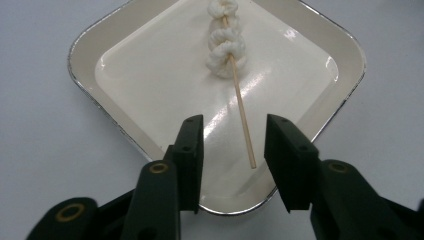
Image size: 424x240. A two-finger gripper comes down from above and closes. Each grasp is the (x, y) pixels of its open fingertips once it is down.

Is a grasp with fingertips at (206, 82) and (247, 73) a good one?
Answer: No

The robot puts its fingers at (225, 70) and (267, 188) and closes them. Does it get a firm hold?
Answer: No

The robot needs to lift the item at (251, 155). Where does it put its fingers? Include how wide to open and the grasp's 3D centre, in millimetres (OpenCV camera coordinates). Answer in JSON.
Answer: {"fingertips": [[200, 111], [275, 98]], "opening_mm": 51, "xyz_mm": [17, -10, 142]}

